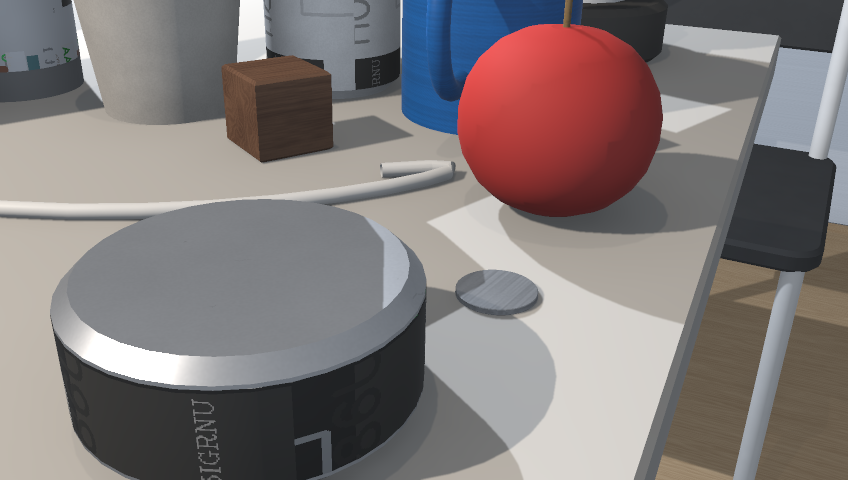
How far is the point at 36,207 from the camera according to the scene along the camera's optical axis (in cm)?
29.8

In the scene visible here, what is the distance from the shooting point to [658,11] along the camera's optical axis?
507 millimetres

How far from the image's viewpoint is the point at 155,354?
0.539 feet

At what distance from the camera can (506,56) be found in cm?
28.4

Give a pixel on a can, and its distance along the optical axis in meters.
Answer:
(242, 342), 0.168 meters

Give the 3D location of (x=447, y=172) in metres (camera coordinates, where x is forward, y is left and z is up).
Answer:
(0.337, -0.009, 0.027)

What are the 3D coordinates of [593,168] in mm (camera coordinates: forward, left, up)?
(277, -55, 23)

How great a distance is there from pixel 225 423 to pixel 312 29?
289mm

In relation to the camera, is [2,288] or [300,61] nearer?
[2,288]

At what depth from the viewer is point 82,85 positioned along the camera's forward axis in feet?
1.486

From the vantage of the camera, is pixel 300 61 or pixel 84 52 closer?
pixel 300 61

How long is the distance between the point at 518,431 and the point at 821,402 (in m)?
1.542

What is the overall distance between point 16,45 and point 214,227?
26.3 centimetres

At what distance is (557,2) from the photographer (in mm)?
372

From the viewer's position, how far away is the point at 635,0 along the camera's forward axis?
0.518m

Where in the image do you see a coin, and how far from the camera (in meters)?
(496, 292), 0.255 meters

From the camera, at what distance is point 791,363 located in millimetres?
1662

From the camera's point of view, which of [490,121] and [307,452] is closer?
[307,452]

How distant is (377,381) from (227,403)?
0.105 feet
